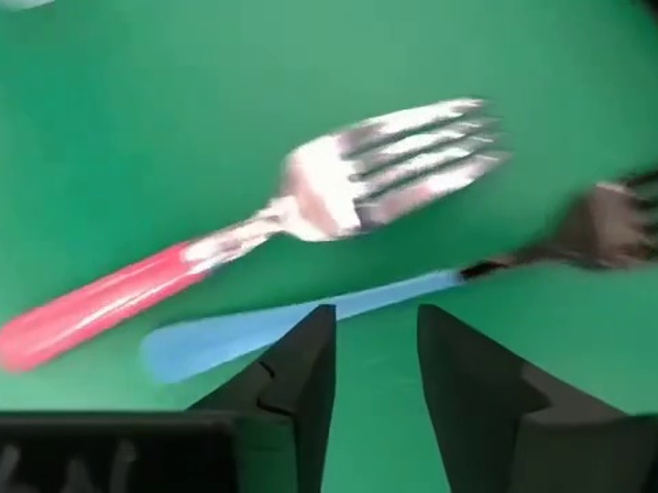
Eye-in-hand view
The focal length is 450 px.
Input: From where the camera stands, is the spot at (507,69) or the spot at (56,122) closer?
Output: the spot at (507,69)
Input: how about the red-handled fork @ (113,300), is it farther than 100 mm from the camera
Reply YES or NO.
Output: YES
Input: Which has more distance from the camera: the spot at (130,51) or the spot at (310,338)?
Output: the spot at (130,51)
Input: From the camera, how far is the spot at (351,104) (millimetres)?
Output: 140 mm
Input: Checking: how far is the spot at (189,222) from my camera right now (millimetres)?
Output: 156 mm
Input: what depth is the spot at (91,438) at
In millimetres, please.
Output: 34 mm
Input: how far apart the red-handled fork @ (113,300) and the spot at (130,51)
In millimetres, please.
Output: 88 mm
